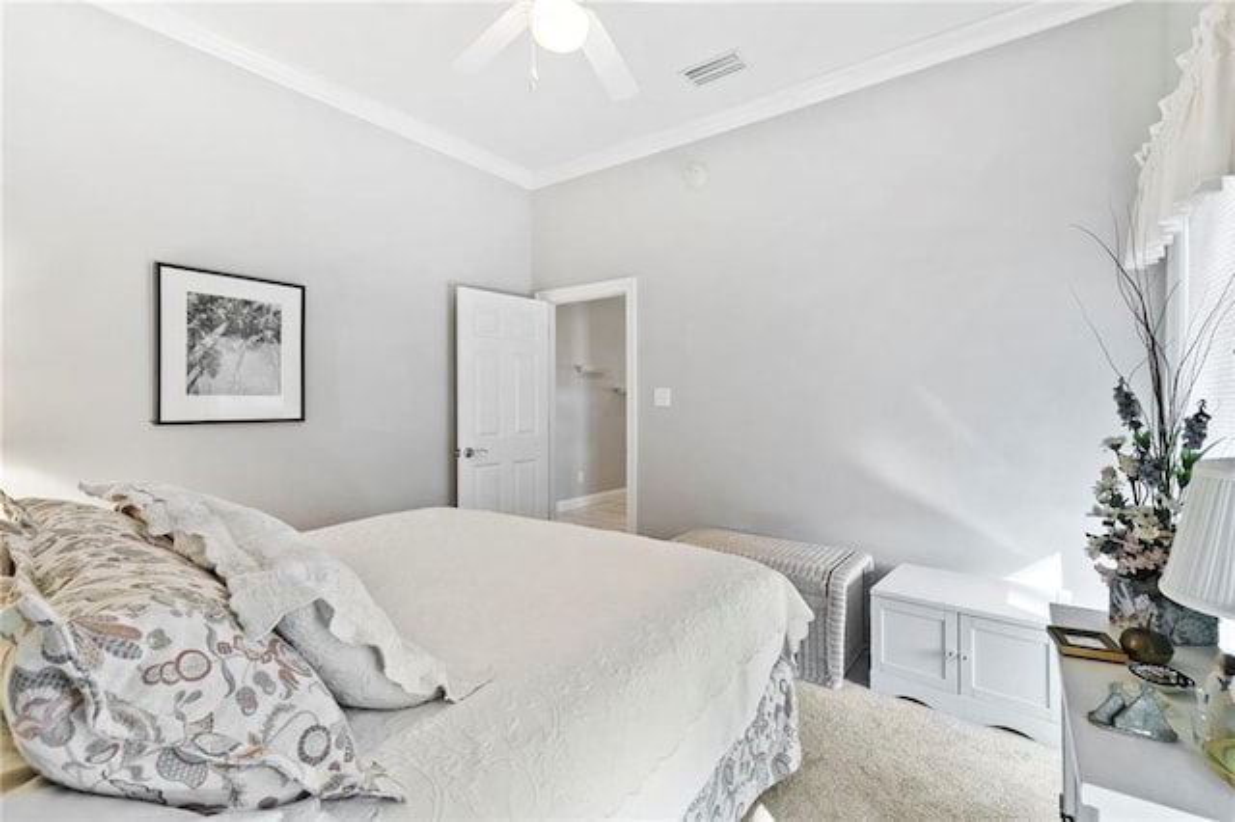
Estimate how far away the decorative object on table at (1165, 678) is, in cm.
116.1
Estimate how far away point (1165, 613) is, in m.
1.324
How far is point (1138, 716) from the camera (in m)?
1.035
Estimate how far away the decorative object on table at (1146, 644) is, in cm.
122.6
